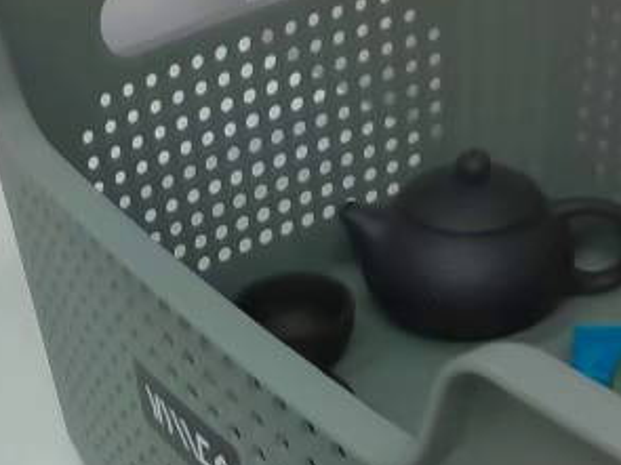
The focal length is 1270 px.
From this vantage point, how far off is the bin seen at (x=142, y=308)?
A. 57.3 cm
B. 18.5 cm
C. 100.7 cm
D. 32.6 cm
D
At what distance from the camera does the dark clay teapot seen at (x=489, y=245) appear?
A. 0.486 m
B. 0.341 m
A
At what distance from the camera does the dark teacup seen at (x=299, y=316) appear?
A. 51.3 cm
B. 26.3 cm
A
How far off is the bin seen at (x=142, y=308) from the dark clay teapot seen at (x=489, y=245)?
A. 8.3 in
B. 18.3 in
A
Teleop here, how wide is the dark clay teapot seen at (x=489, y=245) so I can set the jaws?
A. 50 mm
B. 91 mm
B
